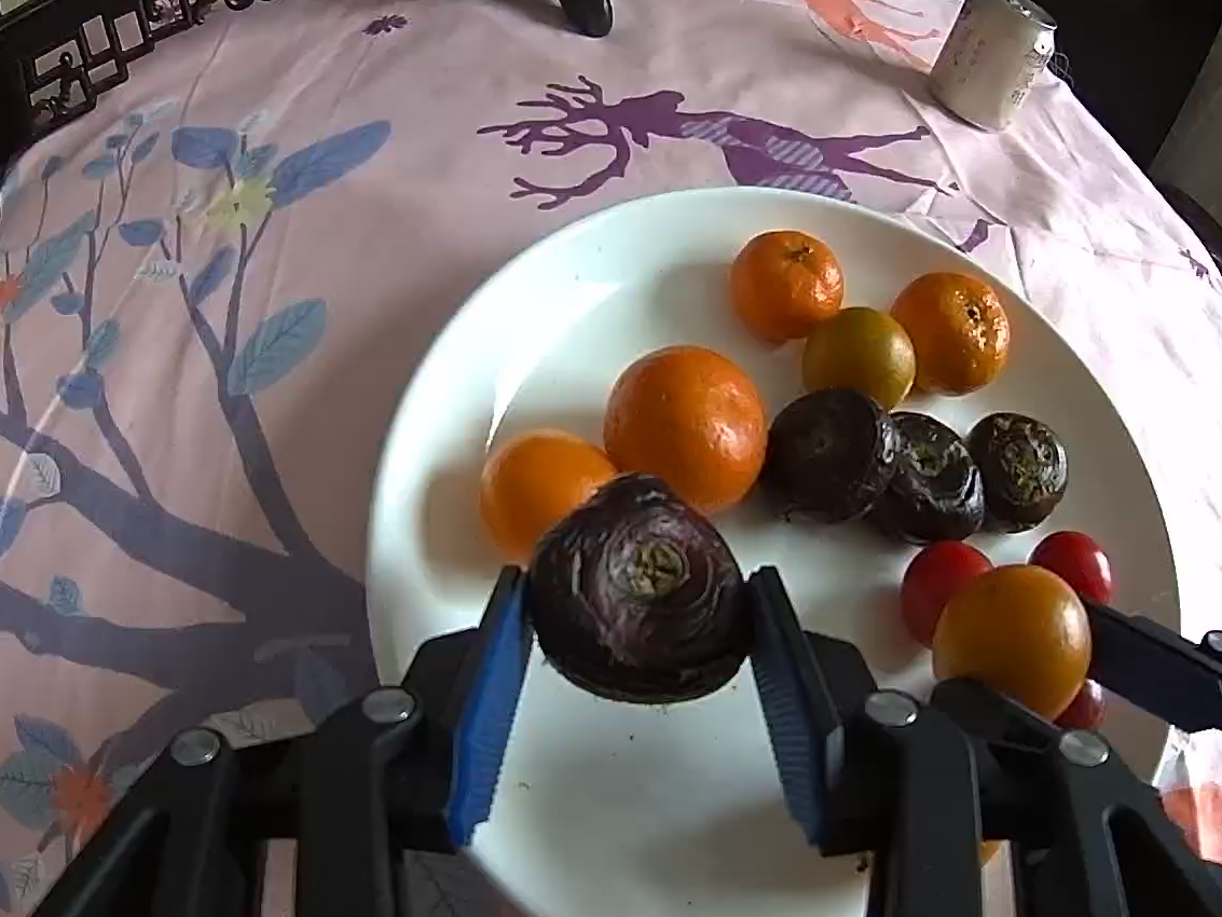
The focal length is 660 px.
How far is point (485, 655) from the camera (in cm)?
9.1
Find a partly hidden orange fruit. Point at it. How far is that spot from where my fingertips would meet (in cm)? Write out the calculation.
Where the fingertips would meet: at (635, 585), depth ~ 13.1 cm
Partly hidden orange fruit: at (687, 416), depth ~ 16.0 cm
Forward = object depth - fingertip depth = 16.0 - 13.1 = 2.9 cm
Right of the fingertips ~ 1.3 cm
Down from the fingertips ~ -3.4 cm
Total distance = sqrt(forward**2 + right**2 + down**2) = sqrt(2.9**2 + 1.3**2 + (-3.4)**2) = 4.7 cm
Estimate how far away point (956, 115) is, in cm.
36.0
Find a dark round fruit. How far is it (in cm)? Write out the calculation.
Position in the image: (639, 606)
Edge pixels: (568, 514), (710, 692)
Size in pixels = sqrt((710 - 568)**2 + (692 - 514)**2) = 228 px
True size ~ 4.1 cm
Depth = focal length * true size / size in pixels = 660 * 4.1 / 228 = 11.9 cm
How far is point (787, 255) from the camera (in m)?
0.207
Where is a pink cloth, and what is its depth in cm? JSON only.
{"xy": [76, 519], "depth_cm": 15.8}
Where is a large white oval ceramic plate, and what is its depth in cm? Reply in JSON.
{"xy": [639, 831], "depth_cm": 13.8}
